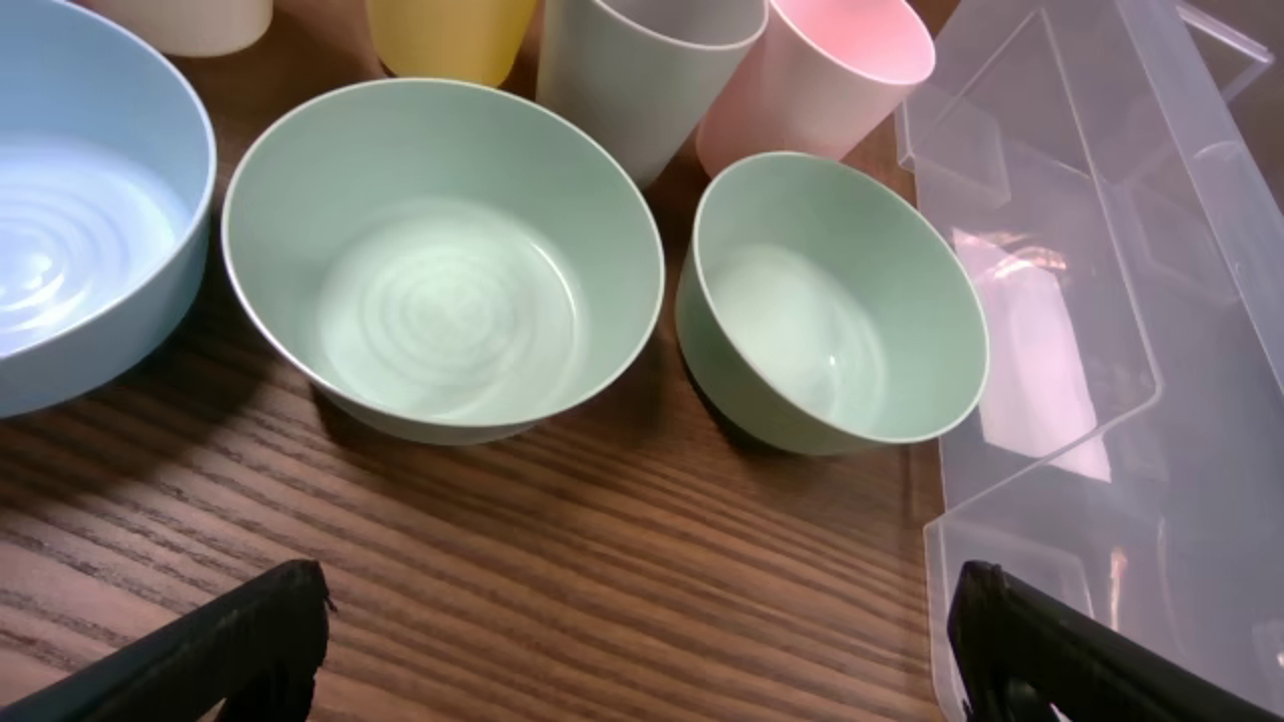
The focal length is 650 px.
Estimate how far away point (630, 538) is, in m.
0.204
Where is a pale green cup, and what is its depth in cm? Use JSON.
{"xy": [835, 347], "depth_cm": 26.9}
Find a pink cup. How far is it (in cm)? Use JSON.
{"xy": [845, 39], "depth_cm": 26.8}
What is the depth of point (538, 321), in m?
0.226
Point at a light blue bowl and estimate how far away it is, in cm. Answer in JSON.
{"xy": [109, 163], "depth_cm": 20.0}
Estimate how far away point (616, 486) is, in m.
0.211
